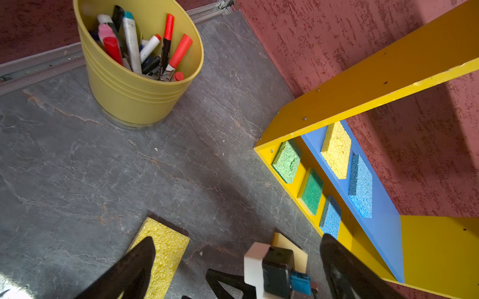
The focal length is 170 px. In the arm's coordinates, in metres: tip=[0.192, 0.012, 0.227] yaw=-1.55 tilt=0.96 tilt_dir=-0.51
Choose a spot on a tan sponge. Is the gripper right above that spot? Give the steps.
Tan sponge: at (336, 145)
Spot straight below the gripper: (155, 222)
Gap right in the picture ≈ 0.312 m
Gap up in the picture ≈ 0.137 m
Picture right, in the arm's axes = (cos(yaw), sin(yaw)) = (cos(-1.55), sin(-1.55)) = (0.021, -1.000)
Picture up, in the arm's axes = (-sin(yaw), cos(yaw)) = (1.000, 0.021)
Move = gap right × picture right + gap up × picture up = 0.312 × (0.021, -1.000) + 0.137 × (1.000, 0.021) = (0.144, -0.309) m
New position = tip + move = (0.192, 0.012) + (0.144, -0.309) = (0.336, -0.297) m
Length of the move = √(0.144² + (-0.309)²) = 0.341 m
Lined up (within 0.02 m)? 0.341 ≥ 0.02, so no
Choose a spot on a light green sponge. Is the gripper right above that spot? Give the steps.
Light green sponge: at (285, 165)
Spot straight below the gripper: (155, 222)
Gap right in the picture ≈ 0.298 m
Gap up in the picture ≈ 0.118 m
Picture right, in the arm's axes = (cos(yaw), sin(yaw)) = (cos(-1.55), sin(-1.55)) = (0.021, -1.000)
Picture up, in the arm's axes = (-sin(yaw), cos(yaw)) = (1.000, 0.021)
Move = gap right × picture right + gap up × picture up = 0.298 × (0.021, -1.000) + 0.118 × (1.000, 0.021) = (0.124, -0.296) m
New position = tip + move = (0.192, 0.012) + (0.124, -0.296) = (0.316, -0.284) m
Length of the move = √(0.124² + (-0.296)²) = 0.321 m
Lined up (within 0.02 m)? 0.321 ≥ 0.02, so no
